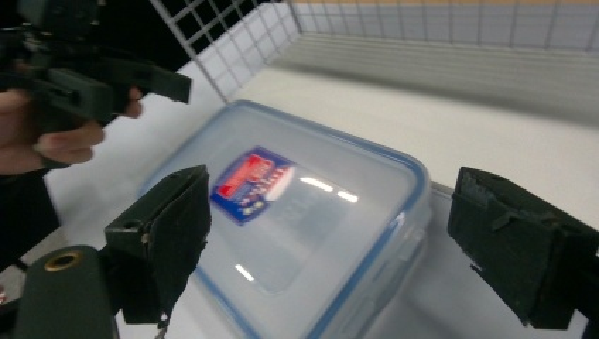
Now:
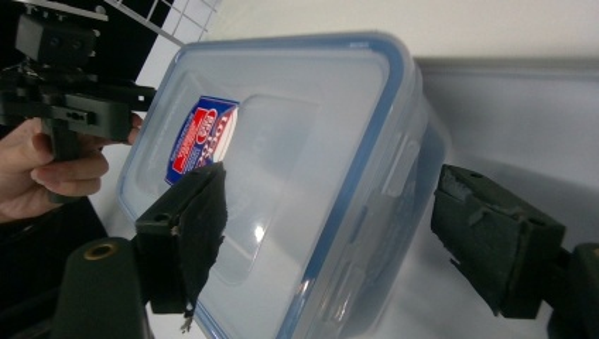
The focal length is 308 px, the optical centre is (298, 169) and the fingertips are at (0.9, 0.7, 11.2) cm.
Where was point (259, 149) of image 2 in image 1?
[303, 211]
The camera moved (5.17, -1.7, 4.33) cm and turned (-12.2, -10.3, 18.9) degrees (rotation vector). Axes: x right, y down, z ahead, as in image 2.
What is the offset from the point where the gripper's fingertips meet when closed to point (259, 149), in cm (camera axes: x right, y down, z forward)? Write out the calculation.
Same point in image 1: (303, 211)
Lens distortion: small
With the camera's turn undone = (303, 211) rotated by (12.2, 10.3, -18.9) degrees = (361, 133)
Parallax in x = 361 - 259 = 102 px
Pixels from centre = 361 - 298 = 63 px
Depth = (focal length · move right - pixels from centre · move ahead) / parallax = (308 · 5.17 - 63 · 4.33) / 102 = (1592.36 - 272.79) / 102 = 1319.57 / 102 = 12.9 cm
Right of the camera = (x - centre x) · depth / focal length = (259 - 298) · 12.9 / 308 = -1.6 cm
Down from the camera = (y - centre y) · depth / focal length = (149 - 169) · 12.9 / 308 = -0.8 cm
Offset = (right, down, depth) - fingertips = (-1.6, -0.8, 12.9) - (0.9, 0.7, 11.2) = (-2.5, -1.5, 1.7) cm
Between the fingers? no
